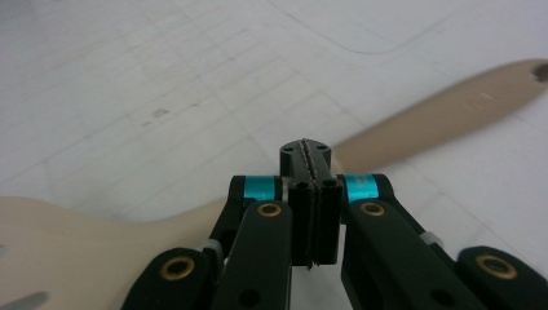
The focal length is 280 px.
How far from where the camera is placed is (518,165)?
11.9cm

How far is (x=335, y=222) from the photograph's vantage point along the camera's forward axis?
0.076 m

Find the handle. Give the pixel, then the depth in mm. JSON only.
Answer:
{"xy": [438, 116], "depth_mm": 136}

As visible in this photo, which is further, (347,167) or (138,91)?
(138,91)

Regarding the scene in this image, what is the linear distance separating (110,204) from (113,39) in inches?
5.41

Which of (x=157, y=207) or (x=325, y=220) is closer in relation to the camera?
(x=325, y=220)

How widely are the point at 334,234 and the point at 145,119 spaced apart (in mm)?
126

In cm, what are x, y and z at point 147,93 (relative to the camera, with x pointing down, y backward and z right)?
(-3.7, -16.8, -7.6)

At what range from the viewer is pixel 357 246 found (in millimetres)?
63

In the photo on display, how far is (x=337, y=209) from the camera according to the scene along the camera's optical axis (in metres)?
0.075

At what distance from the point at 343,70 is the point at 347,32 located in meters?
0.036

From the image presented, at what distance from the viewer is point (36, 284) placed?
9.3cm

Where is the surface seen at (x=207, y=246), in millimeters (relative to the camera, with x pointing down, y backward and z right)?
(21, -65, -15)

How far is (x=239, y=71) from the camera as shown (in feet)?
0.558

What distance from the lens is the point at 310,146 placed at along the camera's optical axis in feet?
0.296

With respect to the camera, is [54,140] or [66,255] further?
[54,140]

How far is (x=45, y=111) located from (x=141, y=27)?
0.088 meters

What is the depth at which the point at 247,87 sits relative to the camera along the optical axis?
0.162 m
